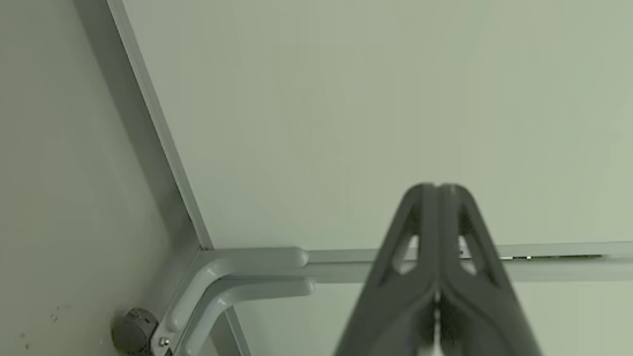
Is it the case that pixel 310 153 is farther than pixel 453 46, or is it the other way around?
pixel 310 153

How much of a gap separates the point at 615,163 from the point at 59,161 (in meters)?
0.739

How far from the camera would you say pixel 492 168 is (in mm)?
795

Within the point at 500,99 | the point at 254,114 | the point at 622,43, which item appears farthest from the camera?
the point at 254,114

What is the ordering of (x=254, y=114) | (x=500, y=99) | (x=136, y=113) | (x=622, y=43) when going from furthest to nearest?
(x=136, y=113)
(x=254, y=114)
(x=500, y=99)
(x=622, y=43)

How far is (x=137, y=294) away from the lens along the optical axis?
3.031 feet

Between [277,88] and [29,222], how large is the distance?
337 millimetres

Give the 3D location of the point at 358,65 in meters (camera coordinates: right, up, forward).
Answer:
(0.057, 0.150, 0.749)

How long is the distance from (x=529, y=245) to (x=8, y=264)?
69.7cm

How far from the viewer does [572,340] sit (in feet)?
3.107

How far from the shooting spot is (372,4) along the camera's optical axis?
69.5 centimetres

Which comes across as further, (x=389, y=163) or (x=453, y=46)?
(x=389, y=163)

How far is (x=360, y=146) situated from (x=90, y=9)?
16.01 inches

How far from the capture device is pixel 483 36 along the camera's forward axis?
27.02 inches

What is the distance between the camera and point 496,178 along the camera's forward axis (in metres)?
0.803

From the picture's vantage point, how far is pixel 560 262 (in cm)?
86.4

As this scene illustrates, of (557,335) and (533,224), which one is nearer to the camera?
(533,224)

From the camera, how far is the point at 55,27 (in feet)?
2.532

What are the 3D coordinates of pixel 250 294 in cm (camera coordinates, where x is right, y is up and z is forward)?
(-10.8, -20.1, 101.2)

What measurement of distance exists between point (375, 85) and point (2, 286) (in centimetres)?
49.2

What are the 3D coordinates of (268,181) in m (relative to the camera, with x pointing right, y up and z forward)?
(-0.070, -0.005, 0.891)

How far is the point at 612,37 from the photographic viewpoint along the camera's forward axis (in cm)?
64.3

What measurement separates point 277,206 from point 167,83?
0.805ft
